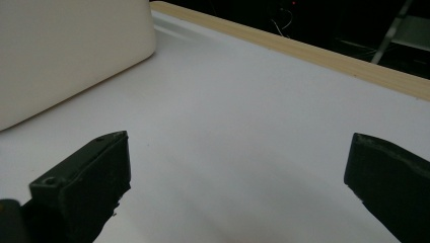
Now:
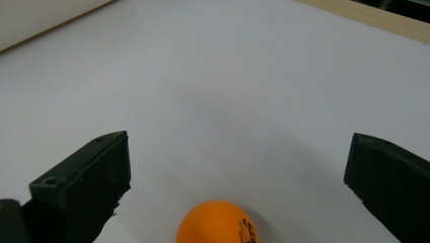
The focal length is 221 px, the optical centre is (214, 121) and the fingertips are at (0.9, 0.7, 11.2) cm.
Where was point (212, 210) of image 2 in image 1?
out of view
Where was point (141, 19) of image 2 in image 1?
[169, 76]
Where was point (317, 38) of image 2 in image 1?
[322, 93]
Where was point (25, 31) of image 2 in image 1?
[74, 89]
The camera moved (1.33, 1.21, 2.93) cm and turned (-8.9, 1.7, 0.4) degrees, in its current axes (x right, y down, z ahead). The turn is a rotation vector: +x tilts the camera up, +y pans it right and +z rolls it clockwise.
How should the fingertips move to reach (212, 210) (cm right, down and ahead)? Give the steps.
Same point in image 1: out of view, so can't triangulate
Depth: about 10.4 cm
Right of the camera = (x - centre x) * depth / focal length = (212 - 214) * 10.4 / 221 = -0.1 cm
Down from the camera = (y - centre y) * depth / focal length = (210 - 121) * 10.4 / 221 = 4.2 cm
Offset = (right, down, depth) - fingertips = (-0.1, 4.2, 10.4) - (0.9, 0.7, 11.2) = (-1.0, 3.5, -0.8) cm
Would closing now pinch that exact spot? no
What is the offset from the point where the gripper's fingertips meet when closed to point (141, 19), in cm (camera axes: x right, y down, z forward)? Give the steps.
Same point in image 1: (169, 76)
Lens distortion: small
With the camera's turn undone = (169, 76) rotated by (8.9, -1.7, -0.4) degrees = (159, 39)
Parallax in y = 39 - 19 = 20 px
Pixels from centre = 39 - 121 = -82 px
Depth = (focal length * move down - pixels from centre * move ahead) / parallax = (221 * 1.21 - (-82) * 2.93) / 20 = (267.41 - (-240.26)) / 20 = 507.67 / 20 = 25.4 cm
Right of the camera = (x - centre x) * depth / focal length = (141 - 214) * 25.4 / 221 = -8.4 cm
Down from the camera = (y - centre y) * depth / focal length = (19 - 121) * 25.4 / 221 = -11.7 cm
Offset = (right, down, depth) - fingertips = (-8.4, -11.7, 25.4) - (0.9, 0.7, 11.2) = (-9.3, -12.4, 14.2) cm
Would closing now pinch that exact spot? no
